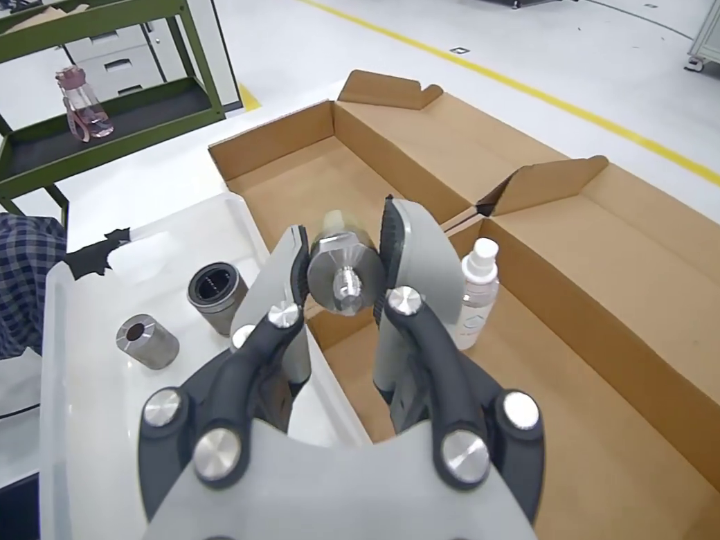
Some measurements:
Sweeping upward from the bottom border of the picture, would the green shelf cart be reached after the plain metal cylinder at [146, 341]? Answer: yes
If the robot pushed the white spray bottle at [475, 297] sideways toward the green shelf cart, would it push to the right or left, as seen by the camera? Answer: left
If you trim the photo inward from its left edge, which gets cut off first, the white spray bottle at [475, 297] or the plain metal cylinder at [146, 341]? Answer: the plain metal cylinder
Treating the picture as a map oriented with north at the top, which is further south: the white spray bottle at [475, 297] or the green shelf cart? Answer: the white spray bottle
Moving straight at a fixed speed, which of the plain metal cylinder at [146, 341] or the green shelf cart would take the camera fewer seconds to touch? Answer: the plain metal cylinder
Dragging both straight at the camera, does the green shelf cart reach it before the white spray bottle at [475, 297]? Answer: no
